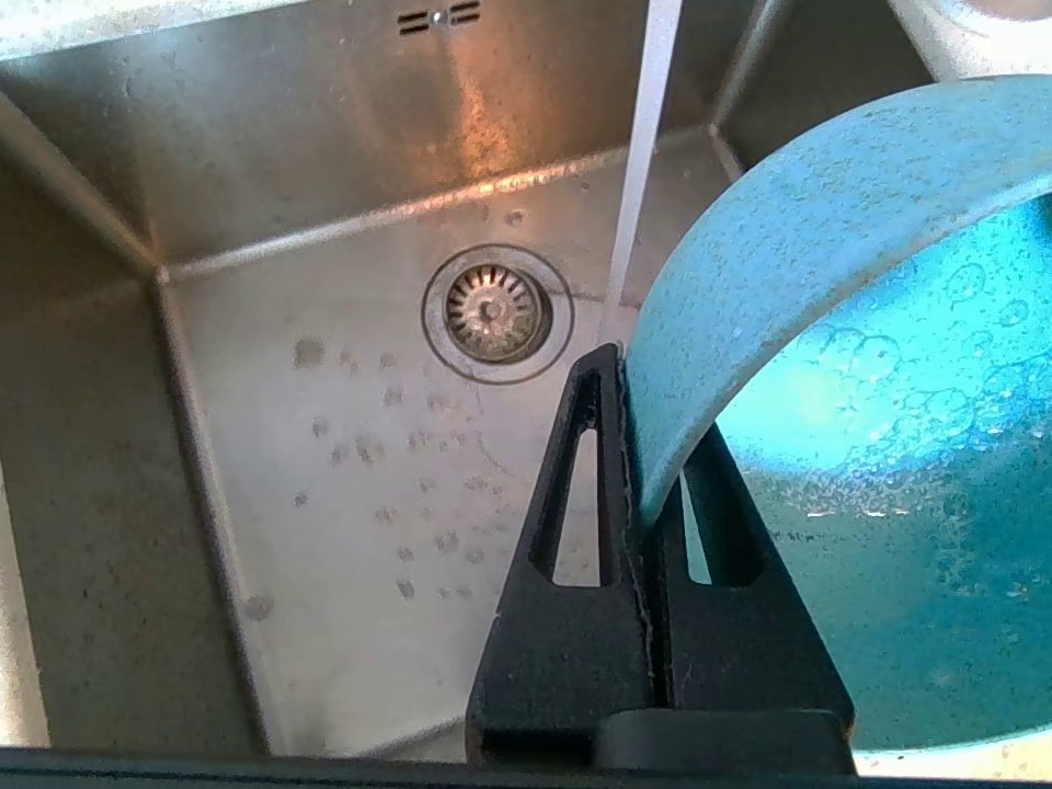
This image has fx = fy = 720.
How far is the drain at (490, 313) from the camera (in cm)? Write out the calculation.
Physical size ≈ 11.4 cm
Edge pixels: (423, 313), (571, 313)
Size in the image = 571 − 423 = 148 px
Depth = focal length × physical size ÷ size in the image = 720 × 11.4 ÷ 148 = 55.5 cm
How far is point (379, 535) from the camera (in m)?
0.497
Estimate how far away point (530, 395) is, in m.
0.536
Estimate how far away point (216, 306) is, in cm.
53.2
